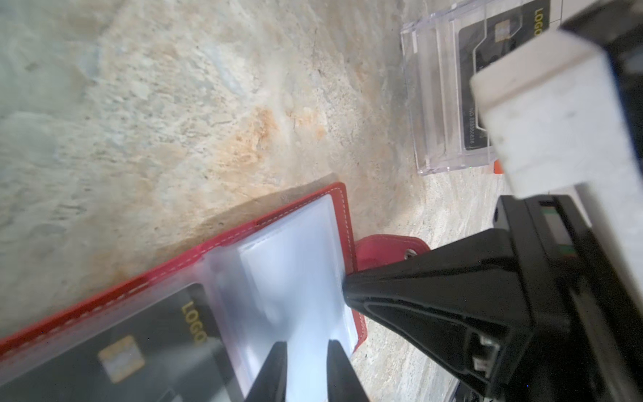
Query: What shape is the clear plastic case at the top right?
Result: Rectangular
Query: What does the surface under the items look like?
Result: Mottled beige and grey, like stone
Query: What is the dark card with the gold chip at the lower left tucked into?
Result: A clear sleeve with red edging
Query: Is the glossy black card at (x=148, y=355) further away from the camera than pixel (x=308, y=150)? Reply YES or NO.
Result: NO
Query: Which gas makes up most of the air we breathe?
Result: Nitrogen
